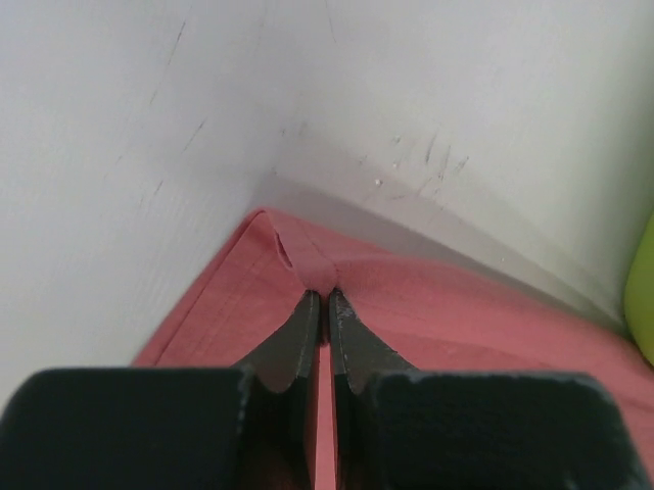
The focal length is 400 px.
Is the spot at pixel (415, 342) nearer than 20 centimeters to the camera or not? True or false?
False
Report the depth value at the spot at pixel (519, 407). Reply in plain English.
Its depth is about 3.2 centimeters.
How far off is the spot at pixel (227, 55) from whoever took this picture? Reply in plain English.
Roughly 20.8 centimeters.
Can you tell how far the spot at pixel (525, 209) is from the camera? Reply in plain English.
Its depth is about 23.3 centimeters.
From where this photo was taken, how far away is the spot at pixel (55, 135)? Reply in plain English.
Maybe 21.0 centimeters.
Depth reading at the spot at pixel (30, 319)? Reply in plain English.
I'd say 22.6 centimeters.
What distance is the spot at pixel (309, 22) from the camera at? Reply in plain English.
I'd say 20.8 centimeters.
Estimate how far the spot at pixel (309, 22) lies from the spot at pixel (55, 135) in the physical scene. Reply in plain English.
Roughly 14.7 centimeters.
